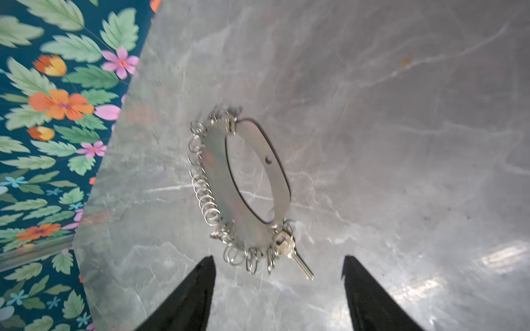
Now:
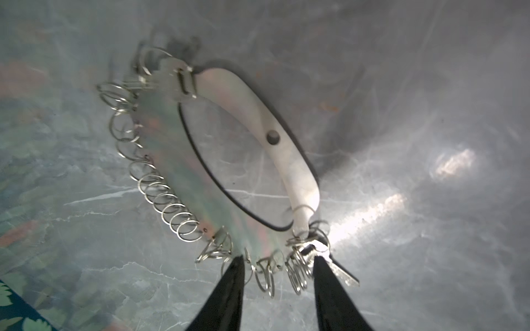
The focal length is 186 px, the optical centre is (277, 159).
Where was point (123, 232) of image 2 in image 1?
[171, 216]
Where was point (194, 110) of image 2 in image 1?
[232, 140]
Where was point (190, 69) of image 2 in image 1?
[235, 119]
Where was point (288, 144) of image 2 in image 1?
[276, 166]
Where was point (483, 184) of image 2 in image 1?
[381, 202]
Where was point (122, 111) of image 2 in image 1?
[197, 137]
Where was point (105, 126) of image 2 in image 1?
[186, 143]
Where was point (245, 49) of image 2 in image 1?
[262, 114]
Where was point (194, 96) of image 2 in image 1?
[234, 133]
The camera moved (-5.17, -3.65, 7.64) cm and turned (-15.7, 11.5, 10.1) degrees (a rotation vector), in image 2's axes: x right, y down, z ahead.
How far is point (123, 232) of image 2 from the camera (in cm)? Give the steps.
In image 1: (171, 216)
Lens distortion: small
Without the rotation = (171, 216) rotated by (15.7, -11.5, -10.1) degrees = (132, 190)
Parallax in y = 190 - 232 = -42 px
Pixels from centre = 190 - 159 = 31 px
Depth = (focal length * move down - pixels from centre * move ahead) / parallax = (186 * (-3.65) - 31 * 7.64) / (-42) = (-678.9 - 236.84) / (-42) = -915.74 / (-42) = 21.8 cm
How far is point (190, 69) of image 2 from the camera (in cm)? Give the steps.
In image 1: (235, 119)
Lens distortion: small
Without the rotation = (235, 119) rotated by (15.7, -11.5, -10.1) degrees = (174, 69)
Parallax in x = 174 - 190 = -16 px
Pixels from centre = 174 - 277 = -103 px
Depth = (focal length * move right - pixels from centre * move ahead) / parallax = (186 * (-5.17) - (-103) * 7.64) / (-16) = (-961.62 - (-786.92)) / (-16) = -174.7 / (-16) = 10.9 cm
